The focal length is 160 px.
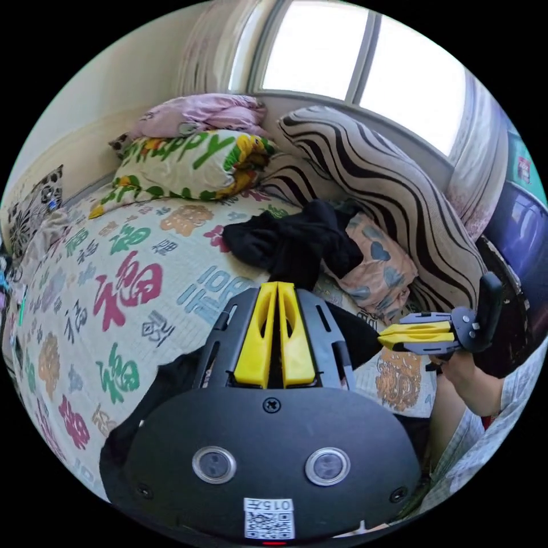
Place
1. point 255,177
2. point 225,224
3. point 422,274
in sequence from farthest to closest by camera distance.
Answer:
point 255,177 > point 225,224 > point 422,274

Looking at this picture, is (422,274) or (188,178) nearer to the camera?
(422,274)

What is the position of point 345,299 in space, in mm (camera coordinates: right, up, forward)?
(205, -61, 464)

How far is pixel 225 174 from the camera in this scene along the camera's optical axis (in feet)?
1.884

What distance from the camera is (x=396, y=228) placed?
0.431 meters

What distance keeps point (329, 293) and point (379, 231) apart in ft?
0.923

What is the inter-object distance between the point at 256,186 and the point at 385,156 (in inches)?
27.16

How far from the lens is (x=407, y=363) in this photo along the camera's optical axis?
13.97 inches

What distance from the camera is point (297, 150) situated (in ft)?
2.153

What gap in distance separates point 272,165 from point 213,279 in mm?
728

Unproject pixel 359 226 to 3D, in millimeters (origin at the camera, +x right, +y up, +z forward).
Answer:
(273, 175, 478)

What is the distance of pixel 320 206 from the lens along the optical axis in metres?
0.412

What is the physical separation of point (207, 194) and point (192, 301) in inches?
21.22

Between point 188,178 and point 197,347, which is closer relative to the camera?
point 197,347

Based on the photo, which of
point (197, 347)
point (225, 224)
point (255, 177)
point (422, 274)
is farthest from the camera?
point (255, 177)

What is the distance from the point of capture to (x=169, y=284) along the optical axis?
0.374 meters

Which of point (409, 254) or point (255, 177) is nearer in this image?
point (409, 254)

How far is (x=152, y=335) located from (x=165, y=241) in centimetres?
33.7

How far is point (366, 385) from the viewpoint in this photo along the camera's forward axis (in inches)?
12.10

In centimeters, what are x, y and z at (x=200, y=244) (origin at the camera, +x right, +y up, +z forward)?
(-25.7, 11.8, 49.1)

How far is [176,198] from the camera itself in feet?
2.195

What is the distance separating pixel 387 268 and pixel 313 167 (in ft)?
1.938

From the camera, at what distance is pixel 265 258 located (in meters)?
0.447
